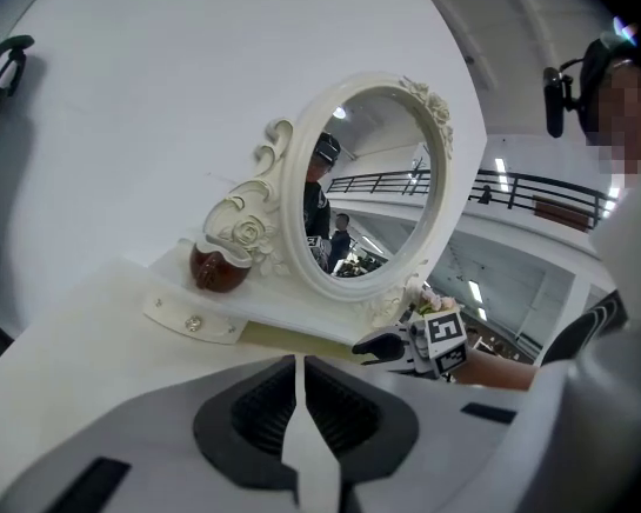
Point 421,181 and point 305,128: which one is nearer to the camera?
point 305,128
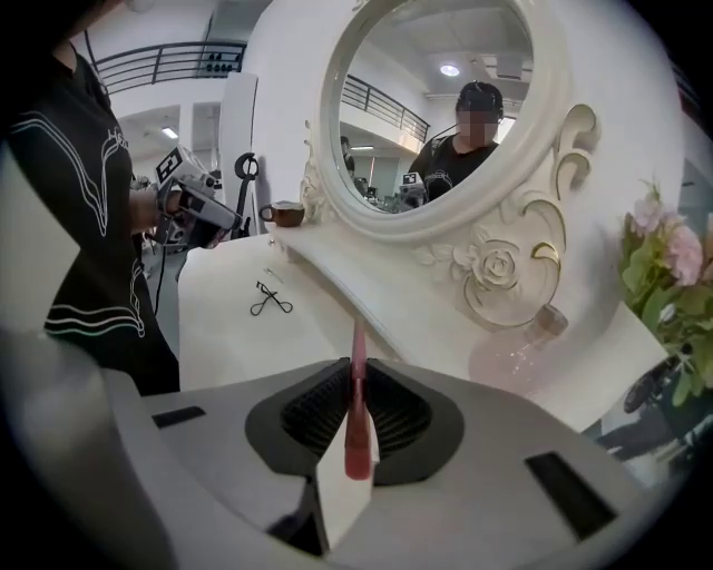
Point 501,176 and point 426,205: which one is nearer to the camera?
point 501,176
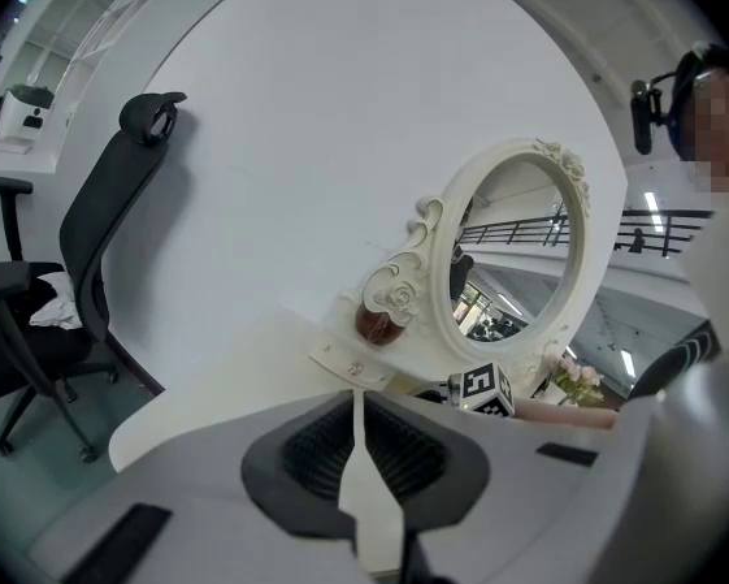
Point 348,124 and point 247,351: which one is nearer to the camera?
point 247,351
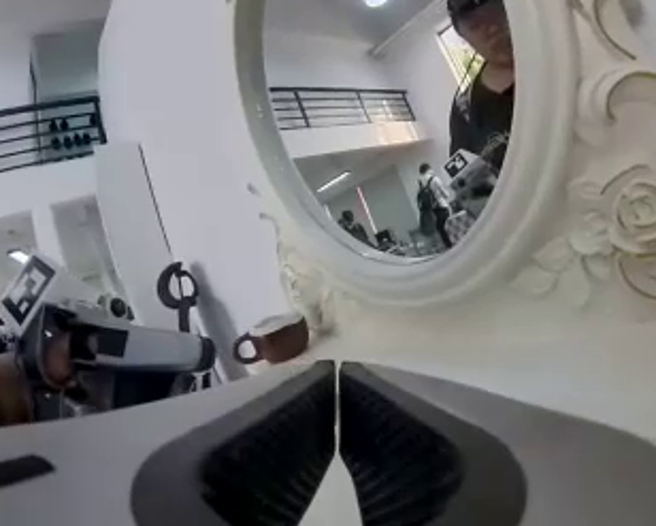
Point 71,101 and point 148,263: which one is nearer to the camera?
point 148,263
